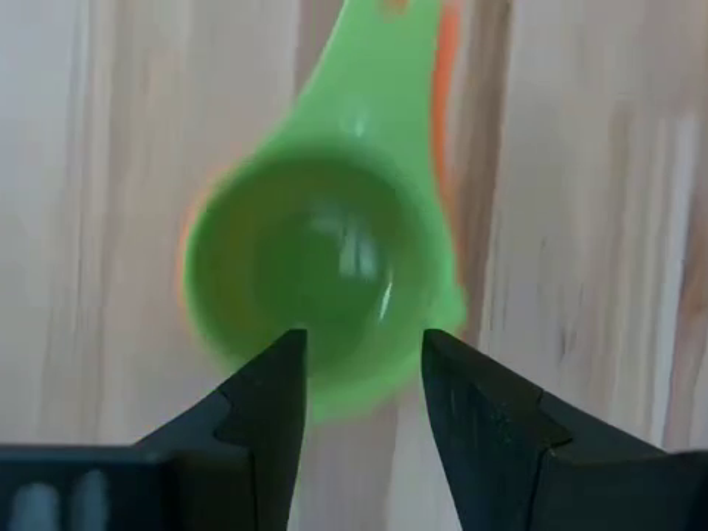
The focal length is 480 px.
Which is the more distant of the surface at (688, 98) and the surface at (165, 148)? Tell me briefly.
The surface at (688, 98) is the farther one.
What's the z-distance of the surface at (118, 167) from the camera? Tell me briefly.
Somewhere near 185 millimeters.
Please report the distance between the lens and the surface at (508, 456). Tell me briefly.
The surface at (508, 456) sits about 68 millimeters away.
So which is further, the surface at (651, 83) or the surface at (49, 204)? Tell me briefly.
The surface at (651, 83), it's more distant.
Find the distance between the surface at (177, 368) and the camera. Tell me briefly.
I'd estimate 189 millimeters.
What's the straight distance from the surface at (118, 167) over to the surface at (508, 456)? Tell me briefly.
Estimated: 177 millimeters.
